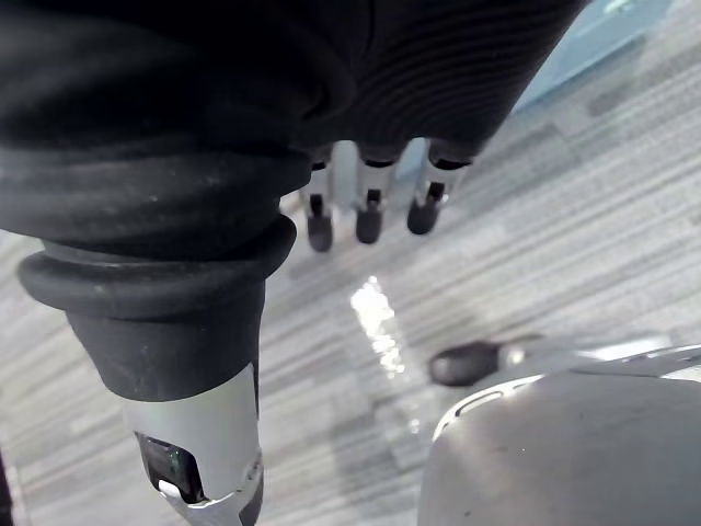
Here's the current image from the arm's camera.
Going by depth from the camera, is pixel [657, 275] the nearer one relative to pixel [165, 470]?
no
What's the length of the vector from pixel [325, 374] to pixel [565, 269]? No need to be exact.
46 cm
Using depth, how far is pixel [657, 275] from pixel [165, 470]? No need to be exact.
68 cm
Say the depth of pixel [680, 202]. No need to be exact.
50 cm
